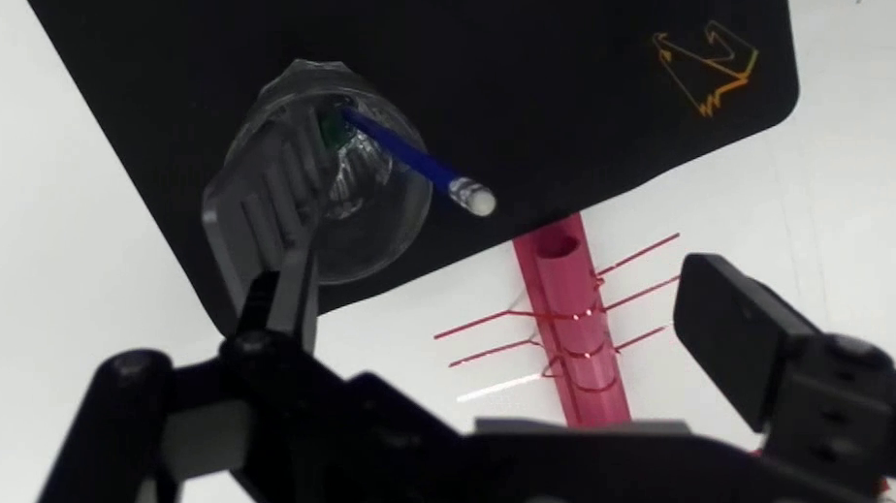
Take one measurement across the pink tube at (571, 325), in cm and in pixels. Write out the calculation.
Real size ≈ 4.4 cm
Opposite edges: (539, 335), (607, 316)
Size in pixels = √((607 - 539)² + (335 - 316)²) = 71 px
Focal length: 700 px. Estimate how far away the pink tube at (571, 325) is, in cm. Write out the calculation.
Distance = focal length · real size / size in pixels = 700 · 4.4 / 71 = 43.4 cm
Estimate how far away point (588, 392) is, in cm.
45.5
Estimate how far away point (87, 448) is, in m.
0.089
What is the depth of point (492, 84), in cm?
39.1
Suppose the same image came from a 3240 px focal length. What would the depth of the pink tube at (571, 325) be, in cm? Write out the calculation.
Distance = focal length · real size / size in pixels = 3240 · 4.4 / 71 = 200.8 cm
